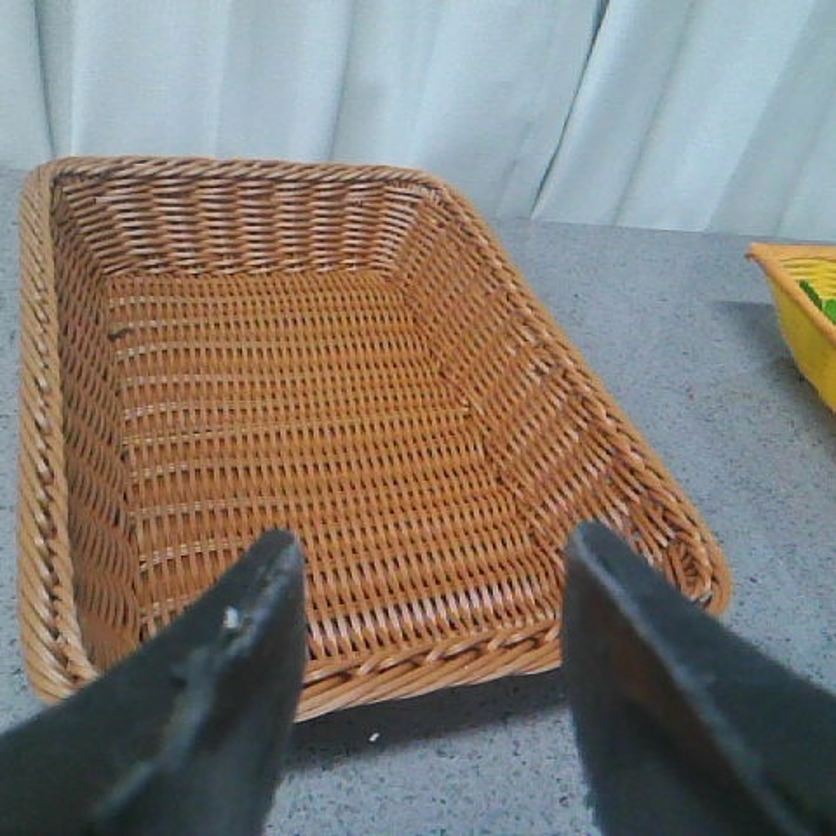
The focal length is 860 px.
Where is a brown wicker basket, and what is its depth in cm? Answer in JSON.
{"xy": [343, 673], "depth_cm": 25.1}
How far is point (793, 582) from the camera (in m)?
0.418
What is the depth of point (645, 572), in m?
0.096
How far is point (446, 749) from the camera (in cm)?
31.0
